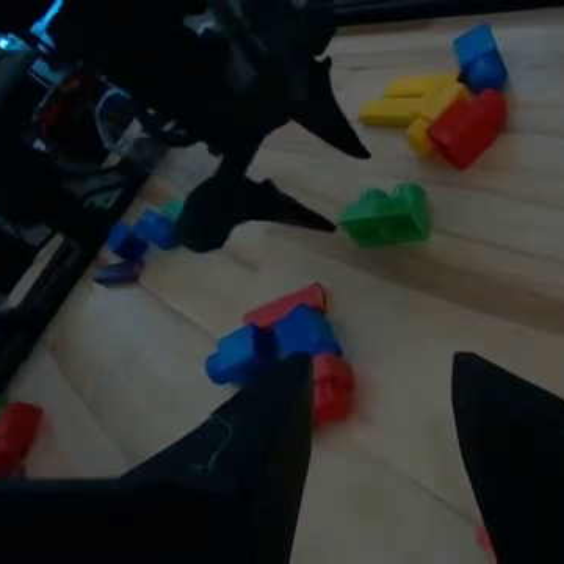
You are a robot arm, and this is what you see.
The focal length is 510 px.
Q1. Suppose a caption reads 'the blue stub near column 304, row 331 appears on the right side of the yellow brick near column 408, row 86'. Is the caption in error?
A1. yes

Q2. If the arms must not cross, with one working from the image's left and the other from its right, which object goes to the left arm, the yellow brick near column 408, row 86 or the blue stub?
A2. the blue stub

